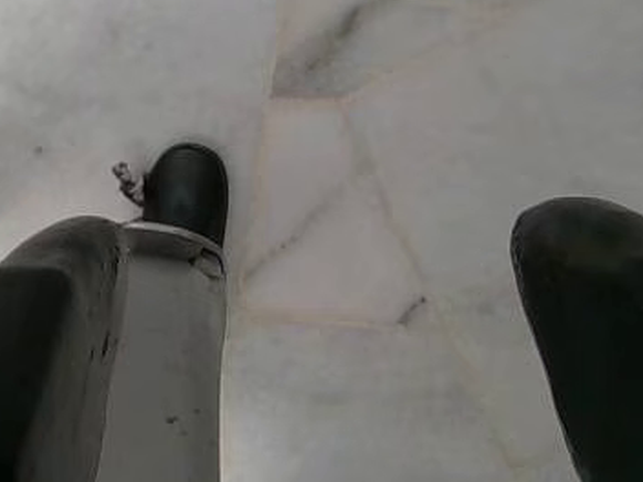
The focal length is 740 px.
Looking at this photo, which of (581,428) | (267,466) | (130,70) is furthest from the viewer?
(267,466)

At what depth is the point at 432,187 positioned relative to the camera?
0.672 meters

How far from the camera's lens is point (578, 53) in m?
0.655

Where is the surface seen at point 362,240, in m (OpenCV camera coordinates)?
(0.035, -0.002, 0.680)

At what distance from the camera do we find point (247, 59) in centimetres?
62.1

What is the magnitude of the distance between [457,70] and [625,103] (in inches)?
5.93

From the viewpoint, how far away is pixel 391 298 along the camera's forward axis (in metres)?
0.700

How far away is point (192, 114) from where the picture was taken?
2.063 ft

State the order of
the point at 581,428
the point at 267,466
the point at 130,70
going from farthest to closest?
the point at 267,466, the point at 130,70, the point at 581,428

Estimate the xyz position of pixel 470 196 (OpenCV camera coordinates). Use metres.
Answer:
(0.130, -0.041, 0.679)

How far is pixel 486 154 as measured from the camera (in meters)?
0.670

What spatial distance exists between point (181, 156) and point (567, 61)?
0.338m

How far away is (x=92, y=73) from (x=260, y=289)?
0.245 metres

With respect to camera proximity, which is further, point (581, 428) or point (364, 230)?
point (364, 230)

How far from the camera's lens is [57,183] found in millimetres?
631

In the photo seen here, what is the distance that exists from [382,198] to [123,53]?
10.21 inches

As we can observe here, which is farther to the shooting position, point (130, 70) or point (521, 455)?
point (521, 455)

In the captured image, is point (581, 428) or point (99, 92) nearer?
point (581, 428)

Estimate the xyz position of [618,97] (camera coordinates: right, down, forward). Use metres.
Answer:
(0.253, -0.125, 0.672)

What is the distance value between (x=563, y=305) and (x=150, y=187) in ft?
1.859

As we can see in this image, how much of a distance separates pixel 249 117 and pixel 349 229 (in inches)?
5.31

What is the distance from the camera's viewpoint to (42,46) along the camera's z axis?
1.961ft

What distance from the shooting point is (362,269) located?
688 mm
